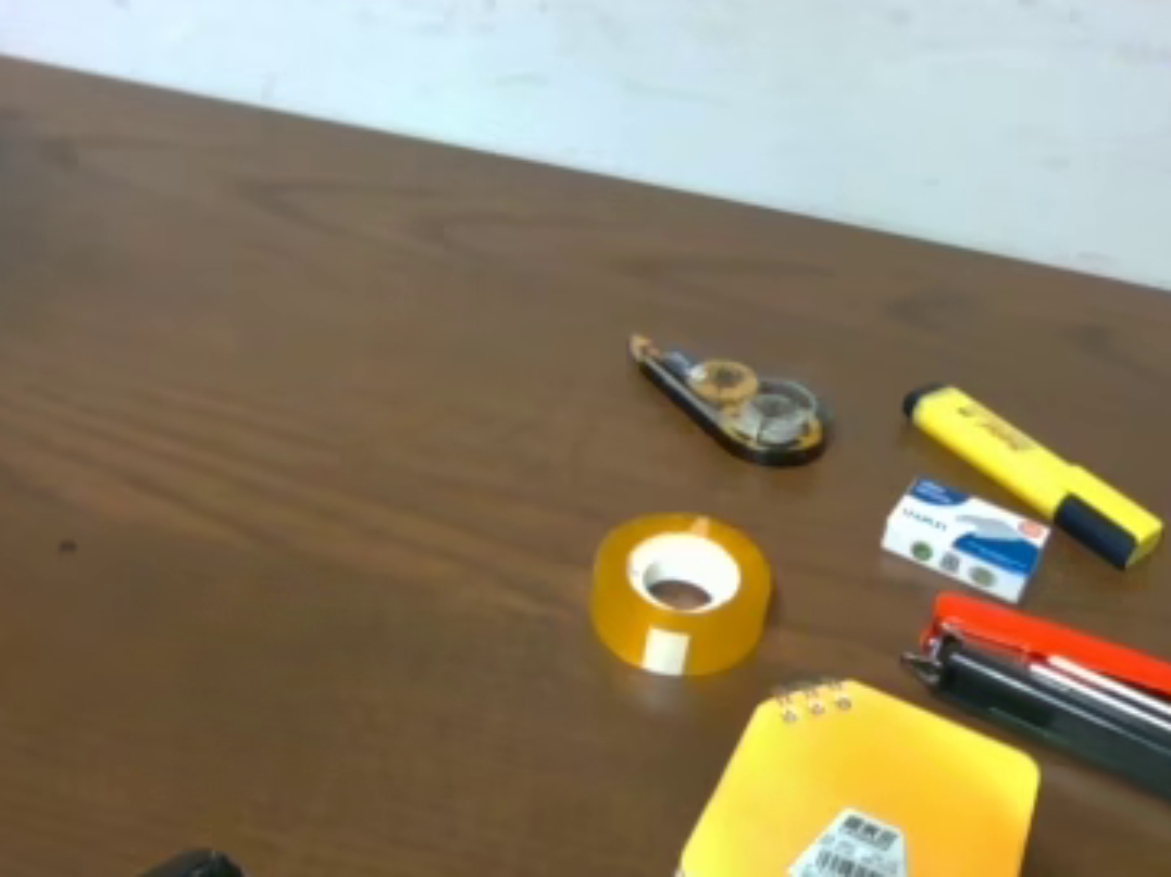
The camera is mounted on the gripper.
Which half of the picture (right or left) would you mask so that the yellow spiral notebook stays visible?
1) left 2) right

1

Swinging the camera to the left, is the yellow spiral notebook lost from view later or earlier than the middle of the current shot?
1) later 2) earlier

2

